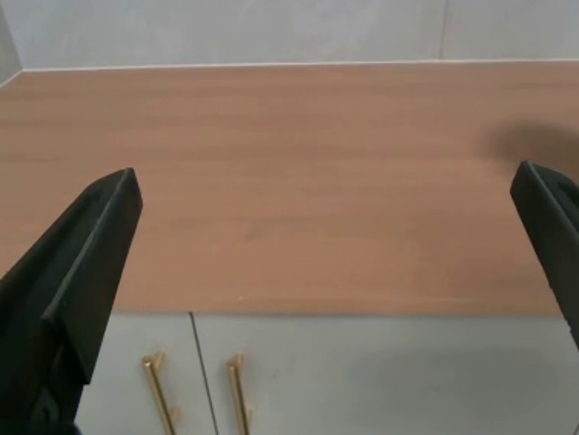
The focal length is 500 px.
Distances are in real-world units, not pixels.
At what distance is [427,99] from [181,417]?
0.561 meters

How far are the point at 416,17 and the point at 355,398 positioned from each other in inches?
25.64

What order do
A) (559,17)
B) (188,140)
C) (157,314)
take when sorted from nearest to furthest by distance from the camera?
(157,314) < (188,140) < (559,17)

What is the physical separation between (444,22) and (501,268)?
1.905 feet

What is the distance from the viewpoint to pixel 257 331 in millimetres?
461

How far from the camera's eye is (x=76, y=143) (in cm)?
67.2

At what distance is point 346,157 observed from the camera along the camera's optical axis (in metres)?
0.616

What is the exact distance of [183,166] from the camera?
0.610 meters

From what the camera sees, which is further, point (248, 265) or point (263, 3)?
point (263, 3)

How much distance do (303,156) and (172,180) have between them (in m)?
0.162

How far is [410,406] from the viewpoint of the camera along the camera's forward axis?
0.535 metres

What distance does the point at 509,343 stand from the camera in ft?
1.517

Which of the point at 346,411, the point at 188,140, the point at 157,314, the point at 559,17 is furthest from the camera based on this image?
the point at 559,17

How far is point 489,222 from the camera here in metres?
0.498

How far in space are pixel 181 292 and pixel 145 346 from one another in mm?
91

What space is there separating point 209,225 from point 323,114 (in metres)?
0.297

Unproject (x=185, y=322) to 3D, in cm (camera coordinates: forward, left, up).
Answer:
(45.5, 9.5, -9.4)

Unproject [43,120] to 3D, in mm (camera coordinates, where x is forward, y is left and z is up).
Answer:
(739, 367, 145)

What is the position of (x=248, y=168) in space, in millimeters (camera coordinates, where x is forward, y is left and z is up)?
(602, 51, 60)

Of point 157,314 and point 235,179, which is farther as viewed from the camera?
point 235,179

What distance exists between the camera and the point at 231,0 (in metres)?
0.853

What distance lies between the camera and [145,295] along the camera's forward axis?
1.413 feet

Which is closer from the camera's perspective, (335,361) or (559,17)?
(335,361)
